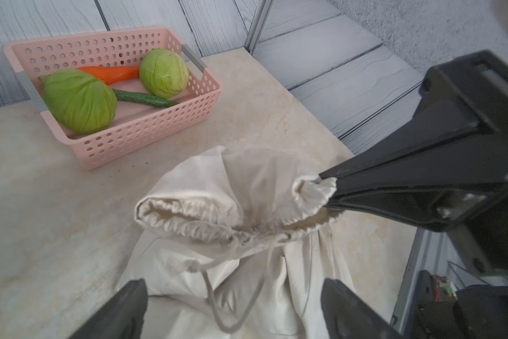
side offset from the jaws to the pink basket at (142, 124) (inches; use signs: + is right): -5
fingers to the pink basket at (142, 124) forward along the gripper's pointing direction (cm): 26
